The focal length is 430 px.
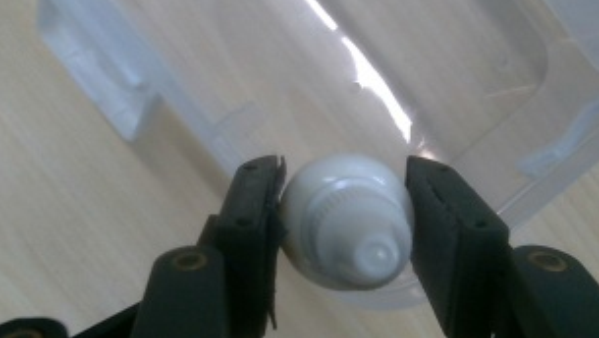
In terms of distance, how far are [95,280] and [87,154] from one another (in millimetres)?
76

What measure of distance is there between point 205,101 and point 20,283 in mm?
156

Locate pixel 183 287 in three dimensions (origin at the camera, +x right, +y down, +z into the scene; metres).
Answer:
(-0.017, 0.017, 0.063)

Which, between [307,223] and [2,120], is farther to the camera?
[2,120]

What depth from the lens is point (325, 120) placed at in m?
0.256

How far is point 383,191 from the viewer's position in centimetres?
8.4

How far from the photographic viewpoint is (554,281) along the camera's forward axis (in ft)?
0.209

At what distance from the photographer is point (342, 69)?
254 mm

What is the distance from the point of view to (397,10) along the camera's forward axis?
0.830ft

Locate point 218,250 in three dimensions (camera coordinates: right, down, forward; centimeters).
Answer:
(-1.4, 1.4, 7.3)

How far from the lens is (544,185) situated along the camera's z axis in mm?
263

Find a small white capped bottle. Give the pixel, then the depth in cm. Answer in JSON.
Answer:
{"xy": [344, 219], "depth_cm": 7.7}

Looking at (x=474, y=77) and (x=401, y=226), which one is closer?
(x=401, y=226)

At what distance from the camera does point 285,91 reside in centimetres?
25.4

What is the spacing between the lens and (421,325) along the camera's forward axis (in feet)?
0.873

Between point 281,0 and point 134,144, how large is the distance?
0.400 feet

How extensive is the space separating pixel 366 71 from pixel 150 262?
173 mm
